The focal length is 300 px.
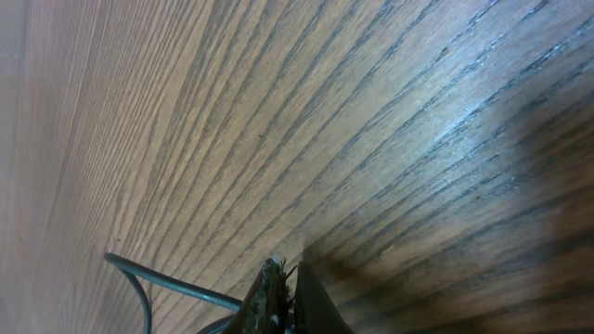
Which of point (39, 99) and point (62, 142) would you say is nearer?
point (62, 142)

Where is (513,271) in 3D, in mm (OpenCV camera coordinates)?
(51, 25, 70)

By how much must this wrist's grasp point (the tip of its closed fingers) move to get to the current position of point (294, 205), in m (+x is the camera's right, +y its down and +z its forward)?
(0.000, -0.020, 0.015)

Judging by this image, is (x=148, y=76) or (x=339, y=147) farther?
(x=148, y=76)

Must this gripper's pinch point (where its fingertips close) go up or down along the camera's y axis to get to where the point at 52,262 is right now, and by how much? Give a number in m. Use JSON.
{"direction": "down", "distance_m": 0.085}

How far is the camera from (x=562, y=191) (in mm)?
63

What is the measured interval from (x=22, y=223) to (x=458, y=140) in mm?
610

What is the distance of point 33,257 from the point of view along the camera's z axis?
1.438 feet

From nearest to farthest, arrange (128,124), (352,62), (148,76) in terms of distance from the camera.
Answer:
(352,62), (148,76), (128,124)

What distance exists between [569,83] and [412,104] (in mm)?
31

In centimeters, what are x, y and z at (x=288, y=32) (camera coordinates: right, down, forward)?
(-0.2, -4.5, 10.3)

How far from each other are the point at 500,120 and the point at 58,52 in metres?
0.329

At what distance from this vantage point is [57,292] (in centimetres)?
36.9

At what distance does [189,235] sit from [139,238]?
0.205 feet

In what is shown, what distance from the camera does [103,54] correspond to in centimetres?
20.1

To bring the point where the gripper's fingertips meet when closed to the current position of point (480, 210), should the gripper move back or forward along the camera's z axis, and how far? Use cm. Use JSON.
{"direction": "back", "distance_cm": 2.2}

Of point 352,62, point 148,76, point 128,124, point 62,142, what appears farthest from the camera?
point 62,142

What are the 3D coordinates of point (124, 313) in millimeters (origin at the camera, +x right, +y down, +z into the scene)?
(-130, 113, 229)

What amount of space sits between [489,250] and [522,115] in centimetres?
3.2

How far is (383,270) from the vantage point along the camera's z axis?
0.090 m

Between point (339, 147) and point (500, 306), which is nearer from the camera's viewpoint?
point (500, 306)

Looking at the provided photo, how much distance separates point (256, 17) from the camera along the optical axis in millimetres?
111

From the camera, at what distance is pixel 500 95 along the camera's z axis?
6.8 centimetres

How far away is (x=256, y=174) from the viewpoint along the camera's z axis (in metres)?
0.120

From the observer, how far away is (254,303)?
0.215 feet

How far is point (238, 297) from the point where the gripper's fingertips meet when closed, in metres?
0.055

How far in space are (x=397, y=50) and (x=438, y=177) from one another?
0.036 m
